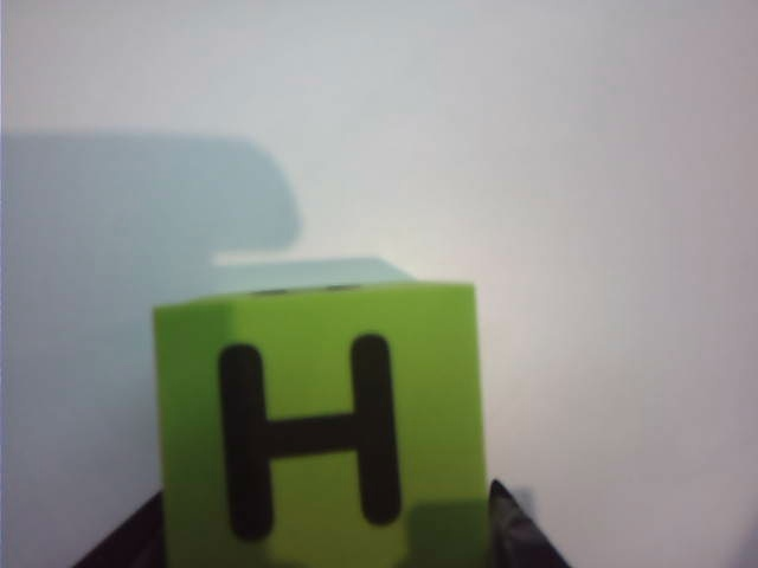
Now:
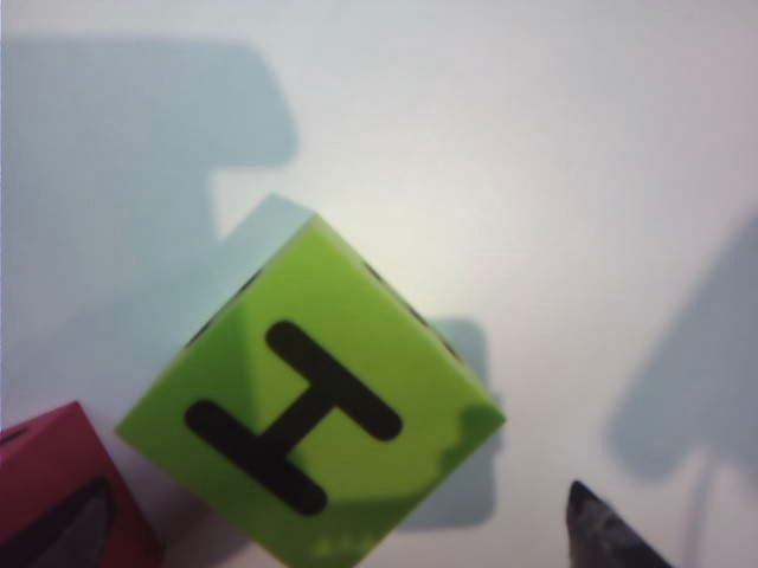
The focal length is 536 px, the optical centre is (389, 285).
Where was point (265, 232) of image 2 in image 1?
hidden
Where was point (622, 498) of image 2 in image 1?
out of view
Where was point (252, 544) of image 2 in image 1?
out of view
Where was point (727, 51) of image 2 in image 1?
out of view
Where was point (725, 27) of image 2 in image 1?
out of view
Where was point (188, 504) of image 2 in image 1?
out of view
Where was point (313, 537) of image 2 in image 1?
out of view
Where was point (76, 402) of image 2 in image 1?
out of view
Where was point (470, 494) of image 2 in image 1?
out of view
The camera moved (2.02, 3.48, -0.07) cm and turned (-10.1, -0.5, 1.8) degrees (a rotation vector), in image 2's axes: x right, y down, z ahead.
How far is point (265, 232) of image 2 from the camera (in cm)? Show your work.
In image 1: hidden, so can't triangulate
Depth ≈ 13.9 cm
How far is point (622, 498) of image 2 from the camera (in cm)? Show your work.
In image 1: out of view, so can't triangulate
Depth ≈ 16.6 cm
